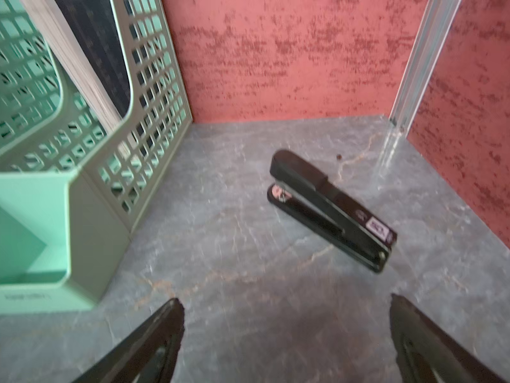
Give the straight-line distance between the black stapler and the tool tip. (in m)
0.130
